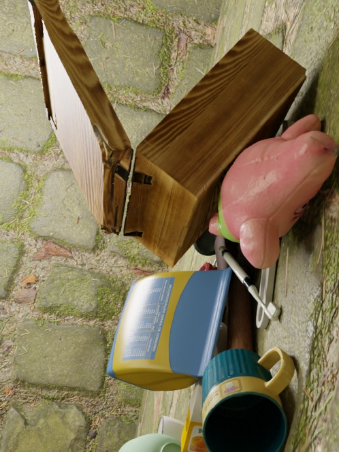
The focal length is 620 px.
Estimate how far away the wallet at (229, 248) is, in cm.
92.5
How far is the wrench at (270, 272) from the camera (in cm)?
80.2
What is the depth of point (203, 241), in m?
1.166
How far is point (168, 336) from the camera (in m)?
0.841
